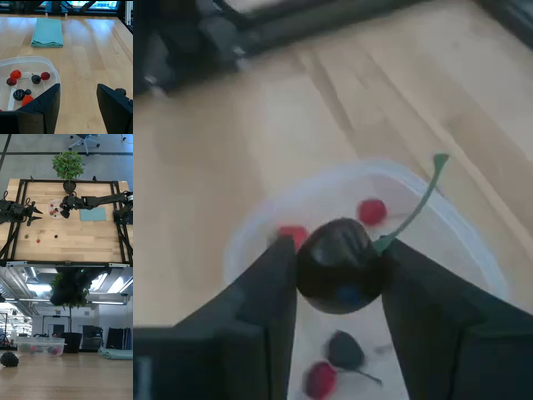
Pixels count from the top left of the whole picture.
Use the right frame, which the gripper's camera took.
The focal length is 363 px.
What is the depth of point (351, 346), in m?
0.248
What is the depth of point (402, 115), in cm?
36.8
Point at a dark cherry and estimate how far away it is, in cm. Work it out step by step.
Pixel: (337, 267)
Edge pixels: (314, 232), (362, 307)
Apparent size = √((362 − 314)² + (307 − 232)²) = 89 px
Real size ≈ 2.5 cm
Distance = focal length × real size / apparent size = 363 × 2.5 / 89 = 10.2 cm
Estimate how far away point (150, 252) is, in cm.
31.8
